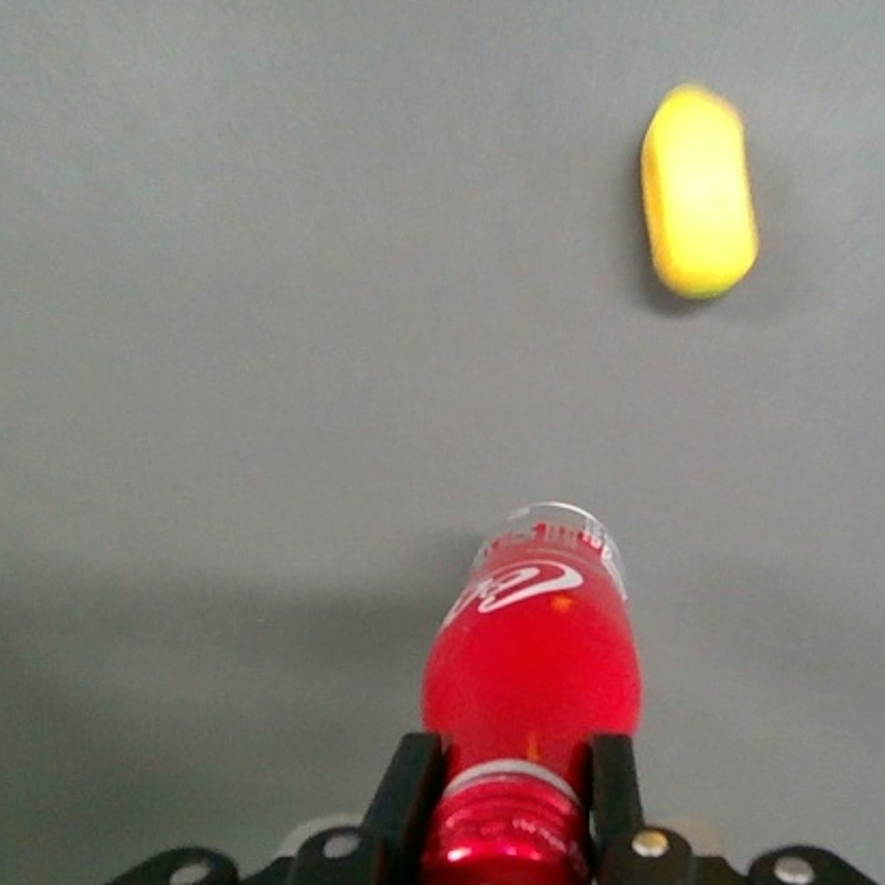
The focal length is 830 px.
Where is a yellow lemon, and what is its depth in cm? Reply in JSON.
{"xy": [697, 193], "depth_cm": 34.1}
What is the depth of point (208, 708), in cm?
44.1
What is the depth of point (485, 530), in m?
0.419
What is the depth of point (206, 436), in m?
0.412
